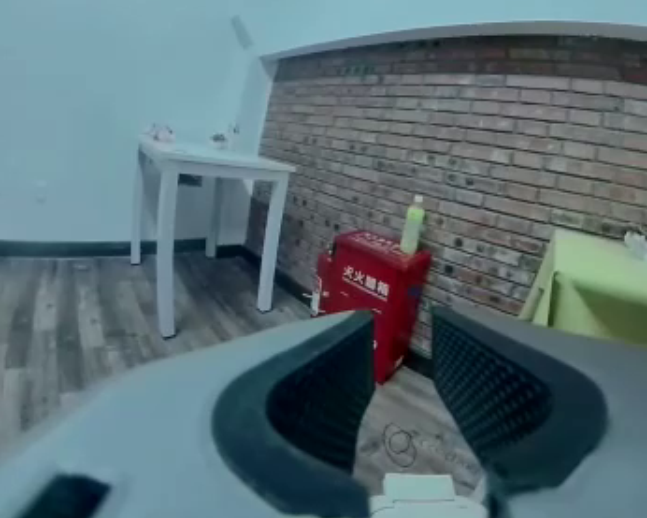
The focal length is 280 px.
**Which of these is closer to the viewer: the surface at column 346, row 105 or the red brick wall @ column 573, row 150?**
The red brick wall @ column 573, row 150

